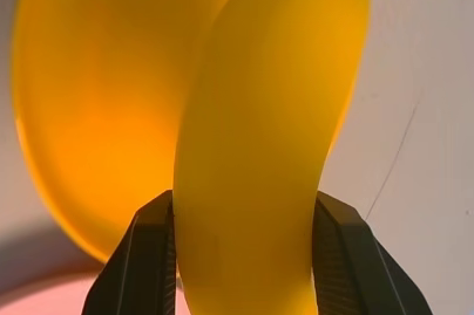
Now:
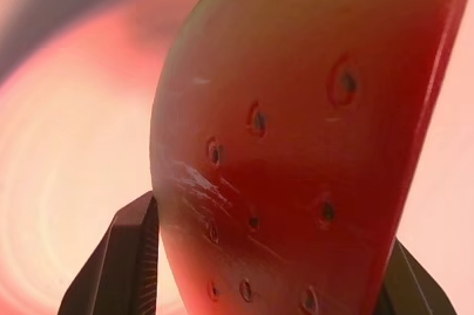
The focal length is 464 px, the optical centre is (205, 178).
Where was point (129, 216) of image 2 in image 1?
on the gripper
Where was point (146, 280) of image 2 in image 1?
on the gripper
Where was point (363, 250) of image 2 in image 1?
on the gripper
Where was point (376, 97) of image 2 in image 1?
out of view
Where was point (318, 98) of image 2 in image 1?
out of view
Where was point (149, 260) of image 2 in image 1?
on the gripper
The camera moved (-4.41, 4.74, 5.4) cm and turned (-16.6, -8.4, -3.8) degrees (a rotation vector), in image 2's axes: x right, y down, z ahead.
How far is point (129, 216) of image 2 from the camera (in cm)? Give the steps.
Same point in image 1: it moves with the camera, so can't triangulate
Depth: about 11.1 cm
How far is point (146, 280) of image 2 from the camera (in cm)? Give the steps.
Same point in image 1: it moves with the camera, so can't triangulate
Depth: about 9.8 cm
